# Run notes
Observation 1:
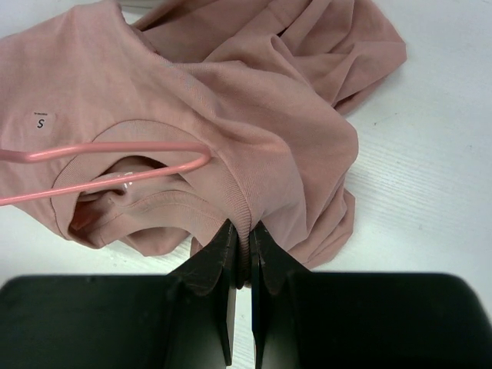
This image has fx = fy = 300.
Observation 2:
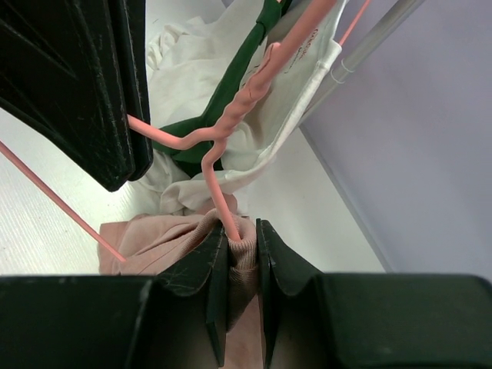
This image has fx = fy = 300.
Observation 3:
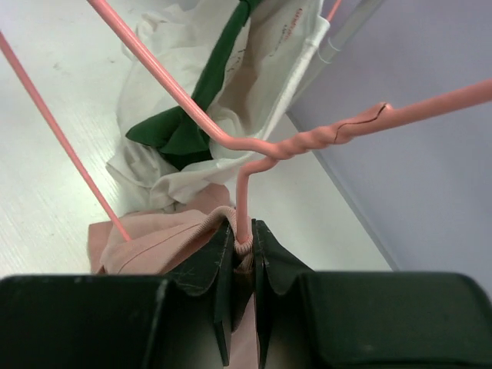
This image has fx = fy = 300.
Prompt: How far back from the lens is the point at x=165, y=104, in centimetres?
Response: 48.8

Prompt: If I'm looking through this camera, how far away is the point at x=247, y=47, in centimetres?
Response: 54.8

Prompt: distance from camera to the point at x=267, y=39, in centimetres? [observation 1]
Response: 19.2

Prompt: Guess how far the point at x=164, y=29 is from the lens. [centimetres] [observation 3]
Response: 52.7

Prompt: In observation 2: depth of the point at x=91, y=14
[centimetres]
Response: 8.5

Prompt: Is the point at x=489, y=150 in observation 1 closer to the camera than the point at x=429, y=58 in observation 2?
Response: yes

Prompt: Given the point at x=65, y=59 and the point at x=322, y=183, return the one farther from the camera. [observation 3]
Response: point at x=322, y=183

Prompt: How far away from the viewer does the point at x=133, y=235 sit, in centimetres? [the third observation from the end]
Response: 25.0

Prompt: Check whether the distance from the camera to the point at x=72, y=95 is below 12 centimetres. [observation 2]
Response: yes

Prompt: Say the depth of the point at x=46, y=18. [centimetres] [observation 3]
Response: 51.1

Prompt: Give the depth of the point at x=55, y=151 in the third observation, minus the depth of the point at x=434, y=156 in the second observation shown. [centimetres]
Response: -7.3

